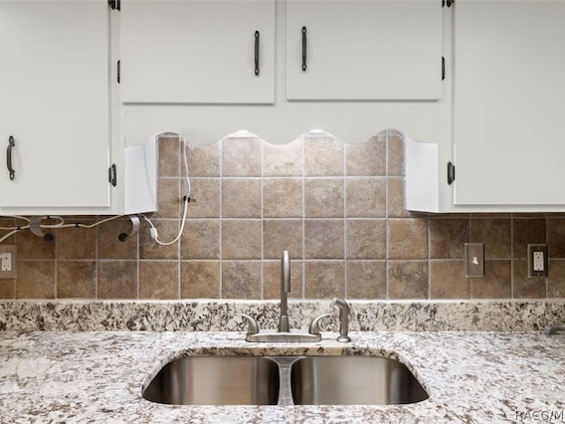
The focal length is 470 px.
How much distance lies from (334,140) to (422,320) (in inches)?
29.6

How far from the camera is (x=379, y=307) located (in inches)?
68.8

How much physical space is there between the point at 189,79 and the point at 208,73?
0.20 feet

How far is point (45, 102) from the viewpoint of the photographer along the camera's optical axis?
1.45 m

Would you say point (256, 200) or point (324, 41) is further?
point (256, 200)

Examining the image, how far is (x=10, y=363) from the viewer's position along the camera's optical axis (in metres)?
1.39

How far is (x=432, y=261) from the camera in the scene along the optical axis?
178 centimetres

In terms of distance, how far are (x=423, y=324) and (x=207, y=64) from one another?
1.20 m

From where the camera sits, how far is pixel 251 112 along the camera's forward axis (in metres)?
1.47

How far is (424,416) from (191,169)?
3.79 ft

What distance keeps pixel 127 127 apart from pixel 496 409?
1.28m

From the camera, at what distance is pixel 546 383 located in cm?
125

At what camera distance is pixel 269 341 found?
5.36 ft

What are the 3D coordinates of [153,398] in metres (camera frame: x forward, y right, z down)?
(1.45, -0.40, 0.58)

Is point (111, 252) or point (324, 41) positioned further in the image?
point (111, 252)

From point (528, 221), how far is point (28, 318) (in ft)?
6.34

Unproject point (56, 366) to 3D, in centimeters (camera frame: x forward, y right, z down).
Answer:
(137, -67, 46)

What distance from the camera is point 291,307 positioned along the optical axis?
5.71 ft

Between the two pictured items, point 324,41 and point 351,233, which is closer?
point 324,41

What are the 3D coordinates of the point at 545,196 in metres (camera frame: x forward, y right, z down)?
(1.47, 0.82, -0.05)

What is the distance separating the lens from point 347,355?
5.24 ft
